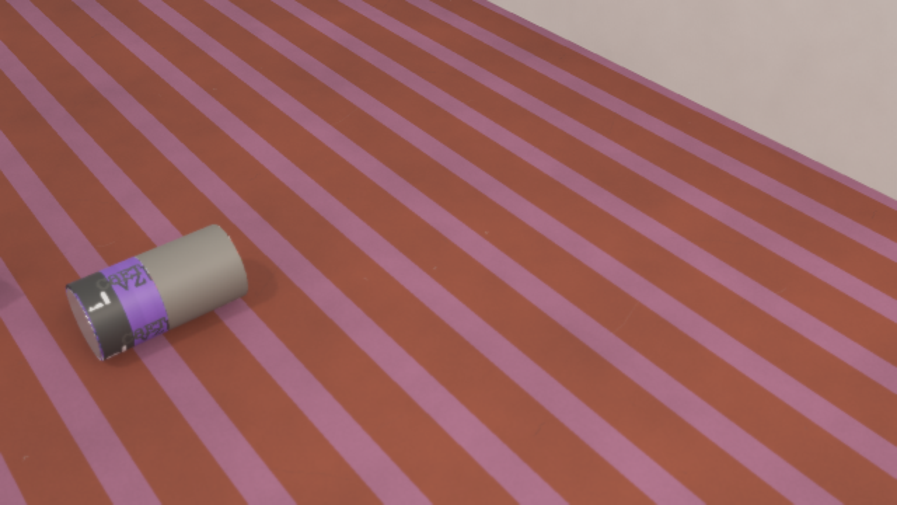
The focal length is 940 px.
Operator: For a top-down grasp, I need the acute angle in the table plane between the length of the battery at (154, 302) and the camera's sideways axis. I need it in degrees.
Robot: 38
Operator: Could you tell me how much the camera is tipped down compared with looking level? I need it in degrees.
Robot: 38
